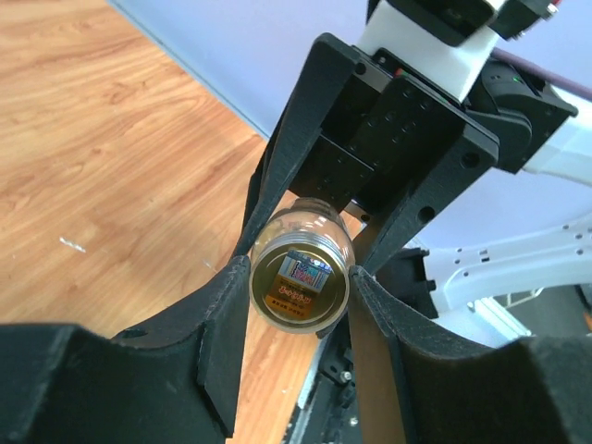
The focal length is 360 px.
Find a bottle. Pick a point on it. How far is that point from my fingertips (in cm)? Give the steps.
Where the fingertips would meet: pixel (299, 270), depth ≈ 14.9 cm
Bottle: pixel (302, 259), depth ≈ 13.7 cm
Ahead = object depth - fingertip depth = 13.7 - 14.9 = -1.2 cm
Right of the fingertips ≈ 0.1 cm
Down from the fingertips ≈ -0.6 cm
Total distance = √(ahead² + right² + down²) = √((-1.2)² + 0.1² + (-0.6)²) = 1.3 cm
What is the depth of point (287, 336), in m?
0.454
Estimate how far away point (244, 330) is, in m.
0.133
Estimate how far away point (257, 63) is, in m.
0.681
